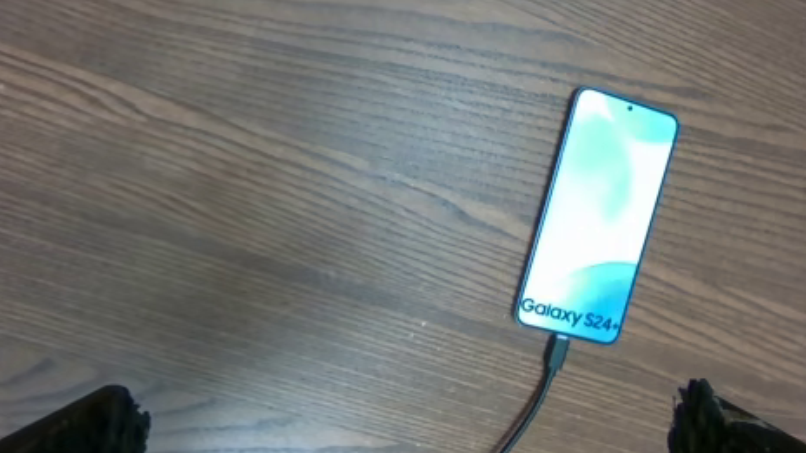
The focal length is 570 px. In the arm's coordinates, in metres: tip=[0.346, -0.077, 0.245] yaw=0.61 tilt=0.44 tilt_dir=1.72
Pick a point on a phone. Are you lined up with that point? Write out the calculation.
Phone: at (619, 134)
Going straight down, the gripper lands at: (328, 246)
Offset right in the picture: about 0.183 m
Offset up in the picture: about 0.072 m
Picture right, in the arm's axes = (cos(yaw), sin(yaw)) = (cos(0.61), sin(0.61)) = (0.820, 0.573)
Picture up, in the arm's axes = (-sin(yaw), cos(yaw)) = (-0.573, 0.820)
Move = offset right * picture right + offset up * picture up = 0.183 * (0.820, 0.573) + 0.072 * (-0.573, 0.820) = (0.109, 0.164) m
New position = tip + move = (0.346, -0.077) + (0.109, 0.164) = (0.455, 0.087) m
Distance to move = sqrt(0.109^2 + 0.164^2) = 0.197 m
Lined up (within 0.02 m)? 0.197 >= 0.02, so no
